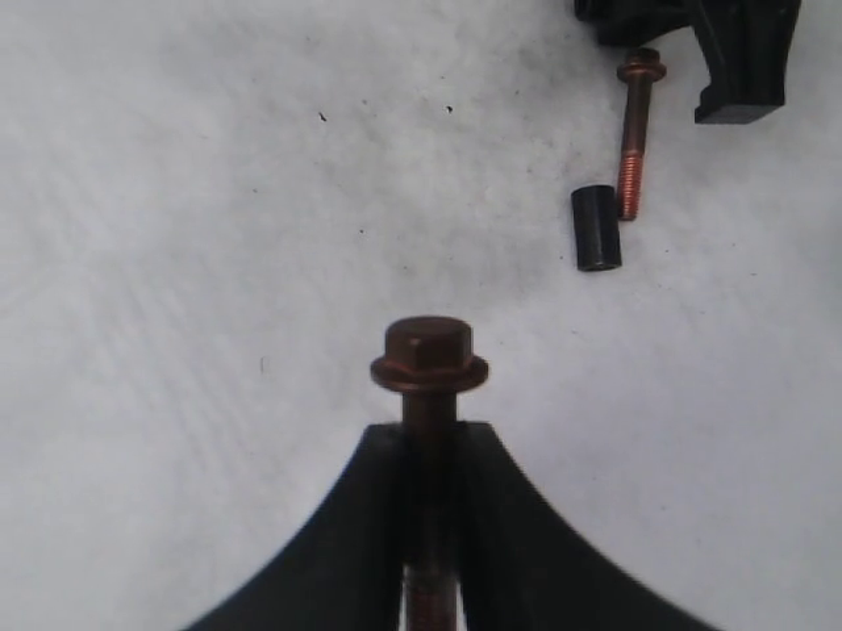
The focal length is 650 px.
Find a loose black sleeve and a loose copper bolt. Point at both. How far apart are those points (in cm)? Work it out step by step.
Loose black sleeve: pixel (595, 228), depth ≈ 26.4 cm
Loose copper bolt: pixel (632, 146), depth ≈ 27.9 cm
Offset in the image plane ≈ 4.1 cm
Depth offset = 27.9 - 26.4 = 1.5 cm
Distance = sqrt(offset in the image plane^2 + depth offset^2) = sqrt(4.1^2 + 1.5^2) = 4.4 cm
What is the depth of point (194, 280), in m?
0.254
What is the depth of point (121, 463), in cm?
24.1
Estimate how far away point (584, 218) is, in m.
0.266
